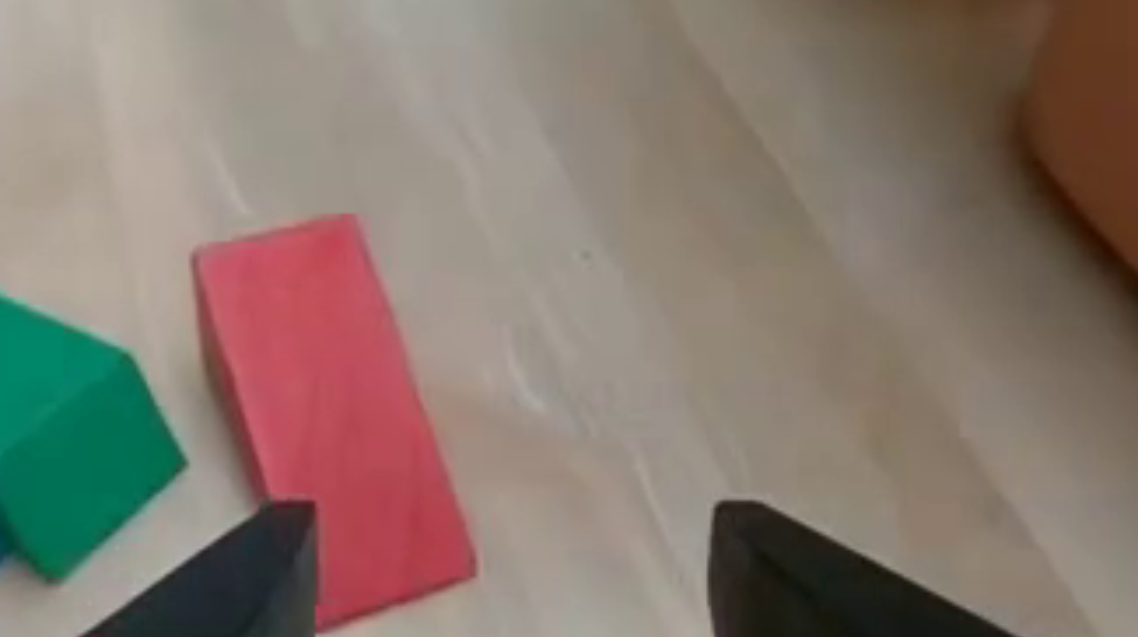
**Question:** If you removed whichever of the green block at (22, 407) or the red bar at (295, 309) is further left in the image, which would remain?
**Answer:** the red bar

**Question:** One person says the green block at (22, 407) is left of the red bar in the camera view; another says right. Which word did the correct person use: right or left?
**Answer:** left

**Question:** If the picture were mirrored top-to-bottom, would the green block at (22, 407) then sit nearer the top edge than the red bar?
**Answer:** yes

